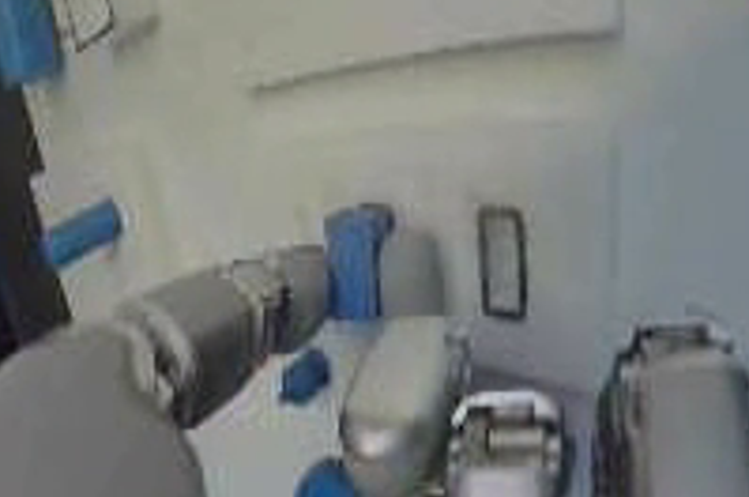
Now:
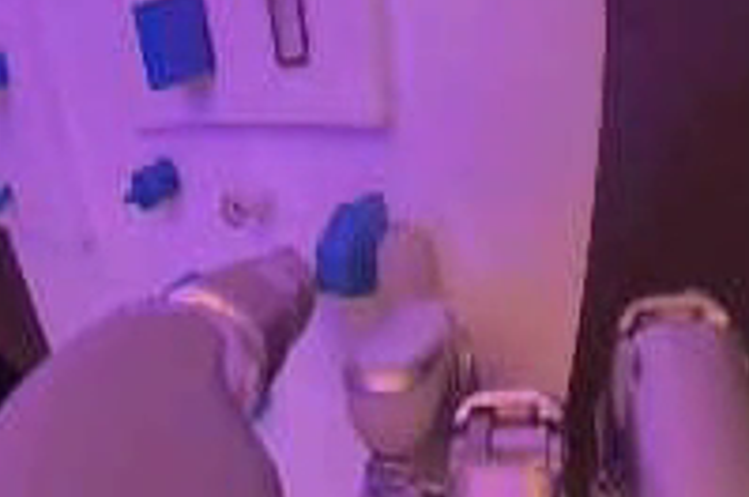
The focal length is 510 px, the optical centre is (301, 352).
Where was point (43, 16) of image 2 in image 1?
[167, 178]
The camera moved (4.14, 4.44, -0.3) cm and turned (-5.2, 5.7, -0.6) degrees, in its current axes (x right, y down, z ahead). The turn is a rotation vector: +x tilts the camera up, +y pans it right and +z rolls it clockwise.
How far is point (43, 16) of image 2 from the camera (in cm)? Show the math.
Same point in image 1: (167, 178)
Lens distortion: too large to triangulate
Depth by eye ≈ 19.3 cm
